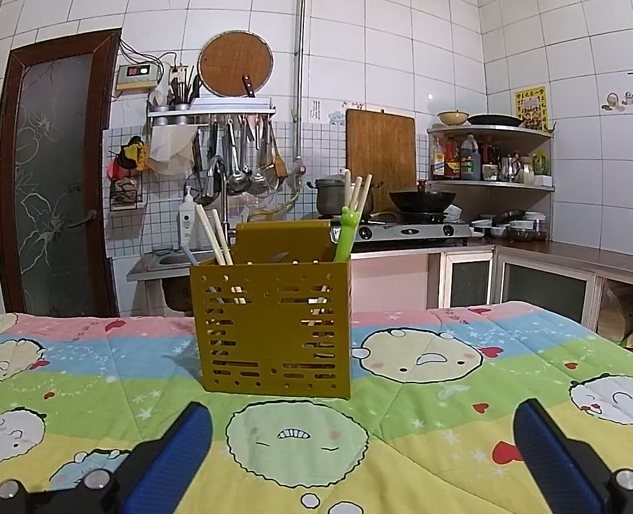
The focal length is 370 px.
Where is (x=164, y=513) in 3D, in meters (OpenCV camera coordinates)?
(-0.042, 0.064, 0.073)

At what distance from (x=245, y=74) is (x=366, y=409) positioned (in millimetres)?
1731

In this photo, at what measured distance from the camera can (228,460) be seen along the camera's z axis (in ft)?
0.775

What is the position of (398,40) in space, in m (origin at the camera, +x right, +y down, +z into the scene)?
(0.450, -1.321, 1.917)

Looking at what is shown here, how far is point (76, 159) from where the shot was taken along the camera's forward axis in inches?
56.74

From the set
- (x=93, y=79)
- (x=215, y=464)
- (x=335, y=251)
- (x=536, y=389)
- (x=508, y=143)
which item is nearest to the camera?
(x=215, y=464)

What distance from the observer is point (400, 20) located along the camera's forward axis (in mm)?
1902

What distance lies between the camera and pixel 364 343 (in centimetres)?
44.4

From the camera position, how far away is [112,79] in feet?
4.654

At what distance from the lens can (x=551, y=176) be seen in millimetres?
1786

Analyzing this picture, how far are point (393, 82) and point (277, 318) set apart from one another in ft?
6.517

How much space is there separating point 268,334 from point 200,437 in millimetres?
234

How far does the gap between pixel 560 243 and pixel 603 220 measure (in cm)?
30.2

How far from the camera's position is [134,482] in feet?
0.219

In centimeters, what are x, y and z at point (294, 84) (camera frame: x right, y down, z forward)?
(-13.3, -88.2, 174.2)

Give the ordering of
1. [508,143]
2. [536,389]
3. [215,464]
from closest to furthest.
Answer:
[215,464] → [536,389] → [508,143]

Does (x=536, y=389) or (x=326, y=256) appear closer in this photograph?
(x=536, y=389)

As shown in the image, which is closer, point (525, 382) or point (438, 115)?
point (525, 382)

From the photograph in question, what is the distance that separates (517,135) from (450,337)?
72.88 inches

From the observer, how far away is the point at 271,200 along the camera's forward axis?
1.745 meters

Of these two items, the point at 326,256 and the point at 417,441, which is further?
the point at 326,256

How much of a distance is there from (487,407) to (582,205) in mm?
1904

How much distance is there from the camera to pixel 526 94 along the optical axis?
6.157ft
